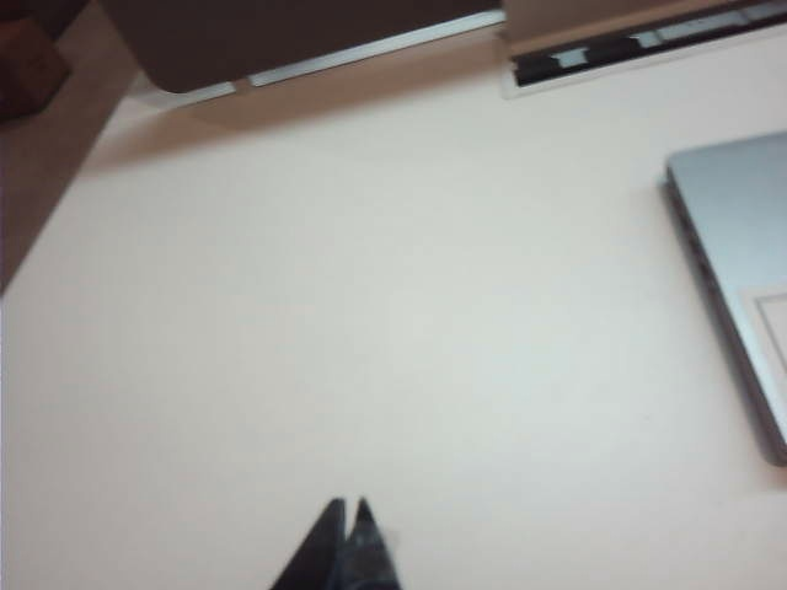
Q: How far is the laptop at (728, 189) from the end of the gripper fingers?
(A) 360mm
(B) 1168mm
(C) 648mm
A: A
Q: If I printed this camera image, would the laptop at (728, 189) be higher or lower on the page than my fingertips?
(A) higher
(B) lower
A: A
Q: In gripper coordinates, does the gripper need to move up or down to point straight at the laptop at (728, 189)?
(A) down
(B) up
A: A
